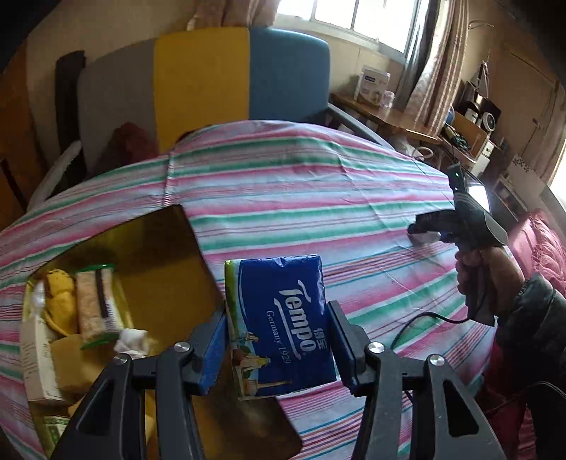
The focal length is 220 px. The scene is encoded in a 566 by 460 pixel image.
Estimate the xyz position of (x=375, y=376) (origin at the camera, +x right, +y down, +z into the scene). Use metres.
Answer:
(0.035, 0.046, 0.062)

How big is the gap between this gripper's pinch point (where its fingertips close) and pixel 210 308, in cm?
11.9

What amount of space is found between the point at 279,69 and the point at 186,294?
2.945 ft

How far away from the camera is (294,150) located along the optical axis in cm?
40.5

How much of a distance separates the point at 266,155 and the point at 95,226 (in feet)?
1.12

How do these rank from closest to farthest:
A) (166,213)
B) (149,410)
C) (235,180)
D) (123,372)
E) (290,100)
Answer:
(123,372), (149,410), (166,213), (235,180), (290,100)

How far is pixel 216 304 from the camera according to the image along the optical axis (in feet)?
0.73

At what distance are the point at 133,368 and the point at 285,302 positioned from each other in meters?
0.07

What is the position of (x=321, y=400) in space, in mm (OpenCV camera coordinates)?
(42, 147, 168)

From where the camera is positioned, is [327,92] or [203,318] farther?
[327,92]

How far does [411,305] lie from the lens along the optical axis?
0.25 meters

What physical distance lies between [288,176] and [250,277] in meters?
0.32

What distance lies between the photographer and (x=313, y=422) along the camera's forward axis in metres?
0.15

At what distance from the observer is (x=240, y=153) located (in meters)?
0.39

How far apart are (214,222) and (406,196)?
15.96 inches

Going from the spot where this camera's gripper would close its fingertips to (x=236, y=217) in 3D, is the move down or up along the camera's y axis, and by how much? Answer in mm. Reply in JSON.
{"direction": "up", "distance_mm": 78}

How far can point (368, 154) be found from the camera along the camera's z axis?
0.49 metres

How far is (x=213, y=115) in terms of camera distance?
0.72 m

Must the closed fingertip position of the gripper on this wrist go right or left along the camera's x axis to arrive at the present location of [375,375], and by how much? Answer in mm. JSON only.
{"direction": "right", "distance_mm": 35}

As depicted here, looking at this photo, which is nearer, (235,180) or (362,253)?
(362,253)

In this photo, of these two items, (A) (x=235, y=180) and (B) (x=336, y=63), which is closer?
(A) (x=235, y=180)

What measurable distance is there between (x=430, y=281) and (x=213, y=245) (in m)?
0.33

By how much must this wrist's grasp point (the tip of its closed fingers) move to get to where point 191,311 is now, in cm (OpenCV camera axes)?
(-9.3, 3.5, 8.4)

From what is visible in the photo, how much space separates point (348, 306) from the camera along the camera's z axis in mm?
243

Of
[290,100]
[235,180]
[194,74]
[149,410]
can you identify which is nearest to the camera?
[149,410]

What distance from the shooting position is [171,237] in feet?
0.85

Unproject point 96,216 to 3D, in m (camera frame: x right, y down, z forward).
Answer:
(-0.317, -0.054, 0.279)
